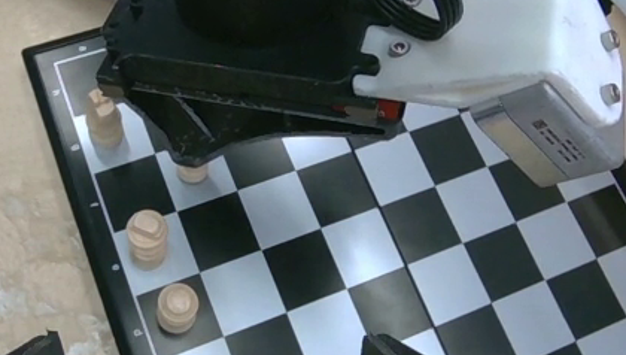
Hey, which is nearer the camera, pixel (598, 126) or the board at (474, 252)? Pixel (598, 126), I think.
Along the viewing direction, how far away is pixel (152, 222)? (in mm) About 253 millimeters.
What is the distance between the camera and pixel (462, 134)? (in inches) That's 14.0 inches.
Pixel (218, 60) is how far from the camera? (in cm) Pixel (218, 60) sits about 19.1 centimeters away.
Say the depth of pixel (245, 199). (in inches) Estimated at 12.5 inches.
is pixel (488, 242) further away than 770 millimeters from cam No
